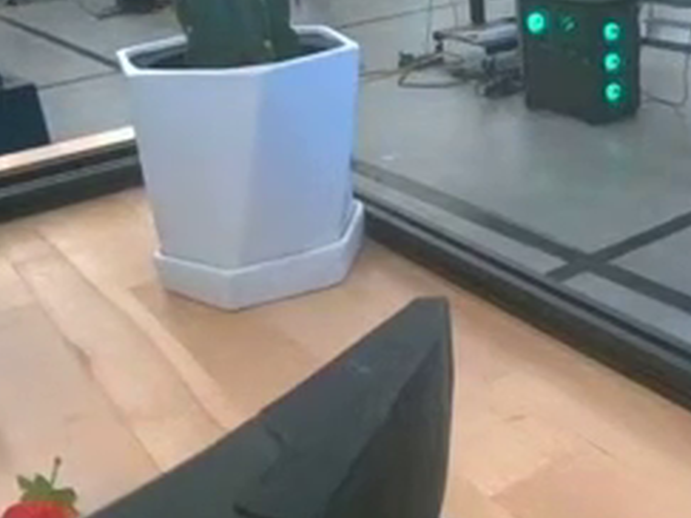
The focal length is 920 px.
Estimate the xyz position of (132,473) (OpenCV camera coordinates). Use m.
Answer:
(-0.089, 0.093, 0.434)

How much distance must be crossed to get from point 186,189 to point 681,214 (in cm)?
199.2

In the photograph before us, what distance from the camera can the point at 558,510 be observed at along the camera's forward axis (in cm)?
36.6

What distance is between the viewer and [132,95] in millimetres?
543

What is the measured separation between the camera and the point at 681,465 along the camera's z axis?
0.38 m

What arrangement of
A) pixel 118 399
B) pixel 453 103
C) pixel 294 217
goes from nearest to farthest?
pixel 118 399, pixel 294 217, pixel 453 103

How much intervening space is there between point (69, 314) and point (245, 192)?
0.14m

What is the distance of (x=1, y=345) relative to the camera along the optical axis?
56.8cm

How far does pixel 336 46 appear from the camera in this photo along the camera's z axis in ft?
1.78

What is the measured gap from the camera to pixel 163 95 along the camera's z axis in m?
0.53

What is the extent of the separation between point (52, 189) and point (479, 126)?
252.8cm

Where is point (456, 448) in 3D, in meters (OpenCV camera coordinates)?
(0.050, 0.084, 0.415)

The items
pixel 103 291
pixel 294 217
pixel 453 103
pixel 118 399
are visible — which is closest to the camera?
pixel 118 399

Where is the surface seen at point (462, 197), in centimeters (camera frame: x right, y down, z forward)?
(33.1, -17.2, 259.6)

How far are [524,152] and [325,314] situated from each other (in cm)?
240.7

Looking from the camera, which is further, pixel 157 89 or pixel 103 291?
pixel 103 291

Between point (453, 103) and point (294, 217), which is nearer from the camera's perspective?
point (294, 217)

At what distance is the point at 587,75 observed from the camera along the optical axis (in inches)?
119.25

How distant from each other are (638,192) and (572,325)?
210.6cm

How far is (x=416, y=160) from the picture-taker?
9.591 feet

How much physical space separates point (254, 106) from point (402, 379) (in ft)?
1.46

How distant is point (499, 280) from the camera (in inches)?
20.65
